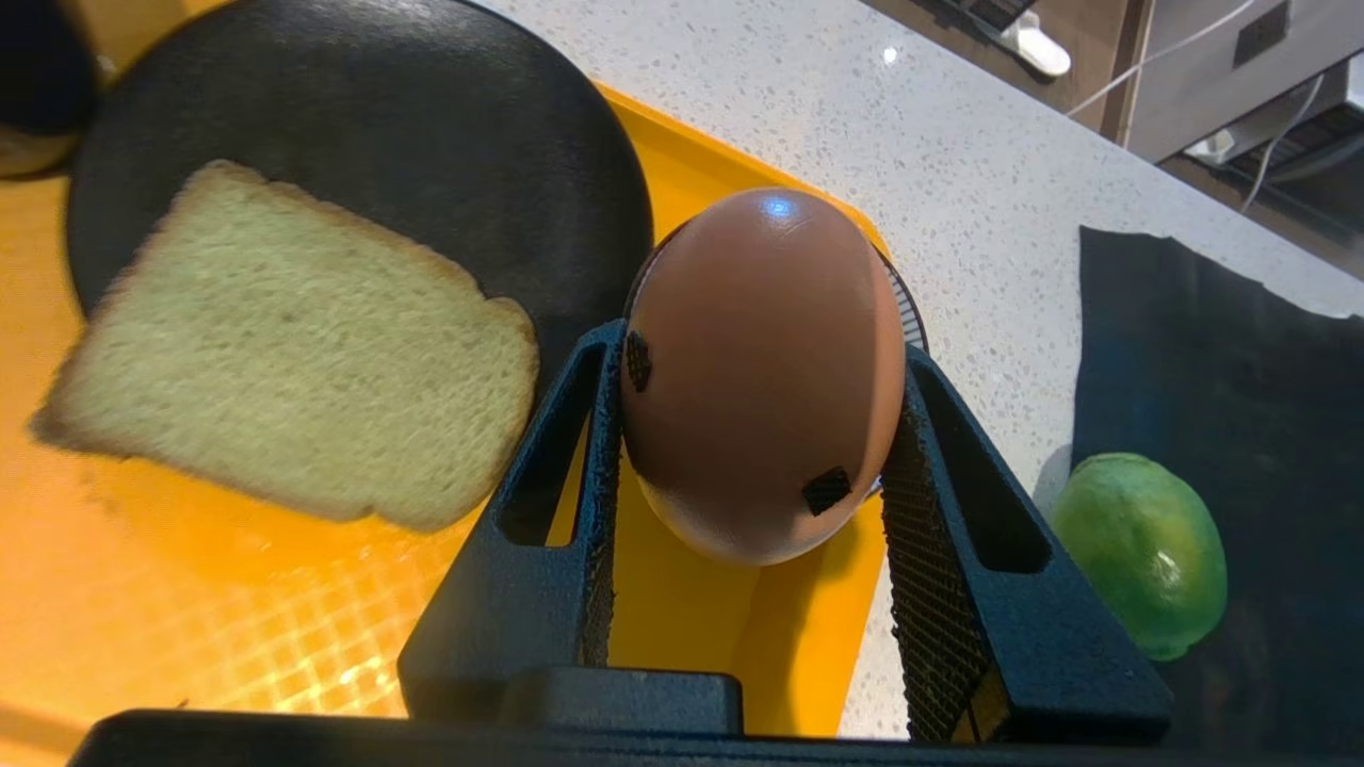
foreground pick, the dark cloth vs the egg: egg
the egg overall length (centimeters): 5.5
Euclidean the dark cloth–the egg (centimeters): 43.1
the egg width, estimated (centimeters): 3.9
